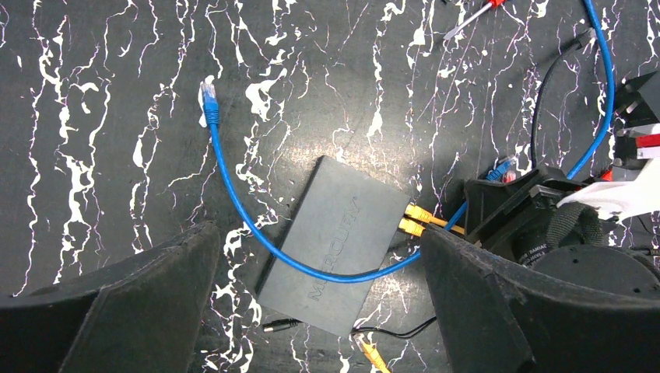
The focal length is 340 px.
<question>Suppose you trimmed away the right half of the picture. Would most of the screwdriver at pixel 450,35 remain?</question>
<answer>no</answer>
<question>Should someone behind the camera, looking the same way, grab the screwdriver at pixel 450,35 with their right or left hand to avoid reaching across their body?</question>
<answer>right</answer>
